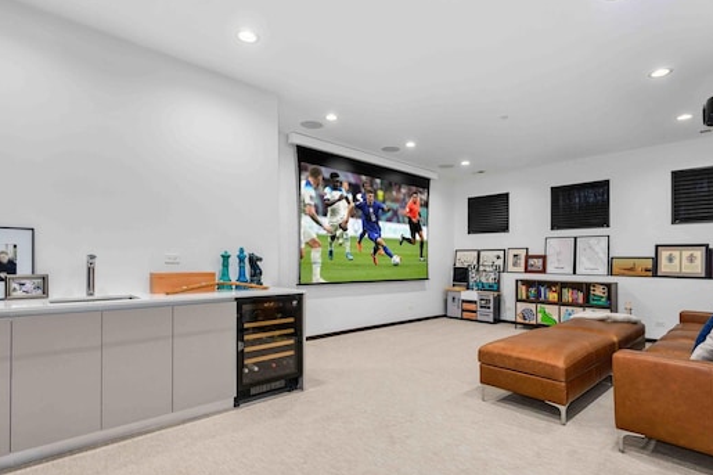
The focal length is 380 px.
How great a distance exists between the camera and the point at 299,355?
141 inches

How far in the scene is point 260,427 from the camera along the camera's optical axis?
9.24 feet

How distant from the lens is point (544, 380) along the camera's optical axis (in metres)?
2.86

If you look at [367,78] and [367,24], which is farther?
[367,78]

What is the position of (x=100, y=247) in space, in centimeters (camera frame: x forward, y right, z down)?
(311, -199, 8)

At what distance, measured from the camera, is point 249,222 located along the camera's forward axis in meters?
3.98

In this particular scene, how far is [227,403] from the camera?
3.17m

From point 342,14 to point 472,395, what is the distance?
3.30m

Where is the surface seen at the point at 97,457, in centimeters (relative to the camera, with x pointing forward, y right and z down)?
(243, -161, 138)

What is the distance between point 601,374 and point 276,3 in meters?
4.02

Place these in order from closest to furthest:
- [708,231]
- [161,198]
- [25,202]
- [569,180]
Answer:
[25,202], [161,198], [708,231], [569,180]

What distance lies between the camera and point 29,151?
2.87 m

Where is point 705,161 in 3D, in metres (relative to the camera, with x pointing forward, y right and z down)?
(5.20, 4.90, -1.06)

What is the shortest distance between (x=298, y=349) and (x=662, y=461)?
2801mm

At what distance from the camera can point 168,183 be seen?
348cm

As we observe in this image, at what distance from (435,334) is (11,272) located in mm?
5120

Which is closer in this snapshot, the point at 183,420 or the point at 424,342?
the point at 183,420

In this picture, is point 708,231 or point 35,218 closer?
point 35,218

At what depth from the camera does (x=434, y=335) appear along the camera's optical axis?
5.99 metres

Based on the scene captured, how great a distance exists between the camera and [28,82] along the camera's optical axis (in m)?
2.89

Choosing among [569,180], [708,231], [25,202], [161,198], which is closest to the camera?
[25,202]

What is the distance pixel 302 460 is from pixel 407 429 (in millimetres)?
803

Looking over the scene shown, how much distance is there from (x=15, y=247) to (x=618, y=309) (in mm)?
7204
